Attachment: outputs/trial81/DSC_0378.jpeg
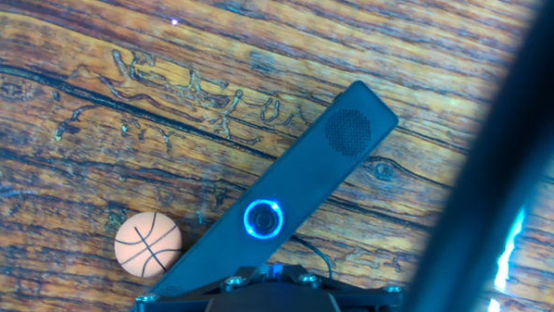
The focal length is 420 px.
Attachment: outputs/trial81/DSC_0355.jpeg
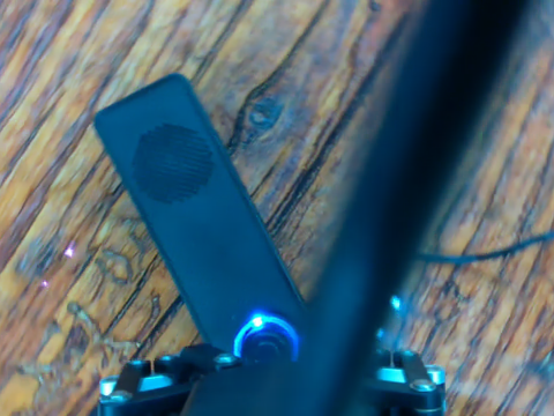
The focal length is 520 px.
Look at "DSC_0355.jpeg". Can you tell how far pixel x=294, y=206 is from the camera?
about 343 mm
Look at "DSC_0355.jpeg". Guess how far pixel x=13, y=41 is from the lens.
about 341 mm
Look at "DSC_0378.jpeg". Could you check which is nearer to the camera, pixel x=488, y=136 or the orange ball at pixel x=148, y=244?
the orange ball at pixel x=148, y=244
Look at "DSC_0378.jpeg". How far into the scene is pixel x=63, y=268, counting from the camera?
about 422 mm
